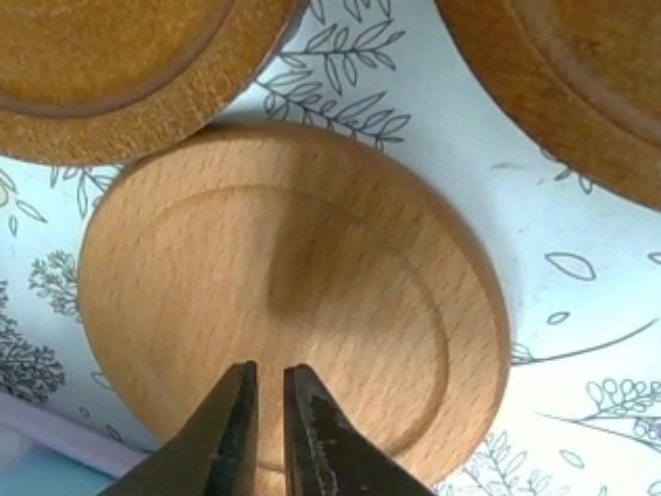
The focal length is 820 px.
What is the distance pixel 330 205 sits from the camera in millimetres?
146

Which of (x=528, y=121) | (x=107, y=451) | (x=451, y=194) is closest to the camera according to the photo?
(x=528, y=121)

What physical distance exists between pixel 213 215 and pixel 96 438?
7.2 centimetres

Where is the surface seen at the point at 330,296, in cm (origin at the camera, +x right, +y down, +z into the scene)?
(0.0, 0.9, 15.6)

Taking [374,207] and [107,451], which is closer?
[374,207]

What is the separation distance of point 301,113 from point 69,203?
0.056 metres

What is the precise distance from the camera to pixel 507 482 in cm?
17.4

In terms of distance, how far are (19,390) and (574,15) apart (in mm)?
157

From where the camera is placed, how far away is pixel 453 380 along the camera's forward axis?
0.156m

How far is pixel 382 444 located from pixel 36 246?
8.7 cm

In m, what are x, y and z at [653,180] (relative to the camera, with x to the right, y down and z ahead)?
(0.048, -0.010, 0.125)

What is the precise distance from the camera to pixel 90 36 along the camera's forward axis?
0.140m

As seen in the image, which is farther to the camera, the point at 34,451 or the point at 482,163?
the point at 34,451

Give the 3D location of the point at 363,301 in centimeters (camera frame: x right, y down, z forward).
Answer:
(0.6, 1.0, 15.4)

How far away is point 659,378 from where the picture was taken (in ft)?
0.501

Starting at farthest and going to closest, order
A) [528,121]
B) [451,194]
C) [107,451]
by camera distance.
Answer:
[107,451] → [451,194] → [528,121]

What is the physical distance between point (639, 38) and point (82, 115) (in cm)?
9.3

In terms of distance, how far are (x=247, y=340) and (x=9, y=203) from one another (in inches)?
2.38

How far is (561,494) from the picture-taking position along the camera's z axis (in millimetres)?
172

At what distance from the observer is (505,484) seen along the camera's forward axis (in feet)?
0.571

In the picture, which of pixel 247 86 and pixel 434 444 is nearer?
pixel 247 86

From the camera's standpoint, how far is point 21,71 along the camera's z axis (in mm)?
146

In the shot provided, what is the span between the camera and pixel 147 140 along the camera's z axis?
0.473 ft
